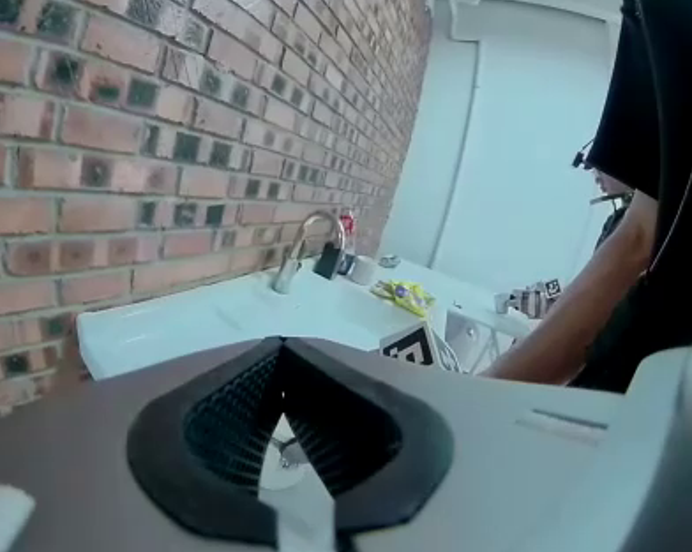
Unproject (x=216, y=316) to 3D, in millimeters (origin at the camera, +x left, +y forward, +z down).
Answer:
(269, 529, 96)

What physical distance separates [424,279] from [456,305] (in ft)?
0.996

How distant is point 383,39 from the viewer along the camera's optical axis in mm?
843

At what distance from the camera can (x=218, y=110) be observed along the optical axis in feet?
1.204

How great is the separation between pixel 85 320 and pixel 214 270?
0.289 meters

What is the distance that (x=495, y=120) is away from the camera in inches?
62.39

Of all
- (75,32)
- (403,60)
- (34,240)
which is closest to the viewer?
(75,32)

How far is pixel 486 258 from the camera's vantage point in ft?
5.989

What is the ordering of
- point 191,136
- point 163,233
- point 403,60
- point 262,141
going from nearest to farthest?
point 191,136 < point 163,233 < point 262,141 < point 403,60

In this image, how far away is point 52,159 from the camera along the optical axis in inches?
6.90

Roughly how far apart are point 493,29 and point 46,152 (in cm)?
251.3

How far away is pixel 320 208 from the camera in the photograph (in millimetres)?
914

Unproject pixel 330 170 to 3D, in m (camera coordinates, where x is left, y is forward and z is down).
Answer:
(0.043, 0.867, -0.361)

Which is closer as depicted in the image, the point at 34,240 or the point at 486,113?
the point at 34,240

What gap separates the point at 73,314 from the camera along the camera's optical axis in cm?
28.8

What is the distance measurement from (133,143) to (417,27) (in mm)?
1759

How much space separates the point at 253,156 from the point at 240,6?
1.000ft

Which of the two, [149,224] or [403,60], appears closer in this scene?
[149,224]

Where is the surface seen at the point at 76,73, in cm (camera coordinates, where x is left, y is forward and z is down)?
(30.9, 14.8, -22.6)

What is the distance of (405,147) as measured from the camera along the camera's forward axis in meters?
1.735

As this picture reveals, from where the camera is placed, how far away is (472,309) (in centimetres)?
125.0

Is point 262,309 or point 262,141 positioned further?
point 262,309

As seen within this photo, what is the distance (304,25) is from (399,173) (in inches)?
59.79
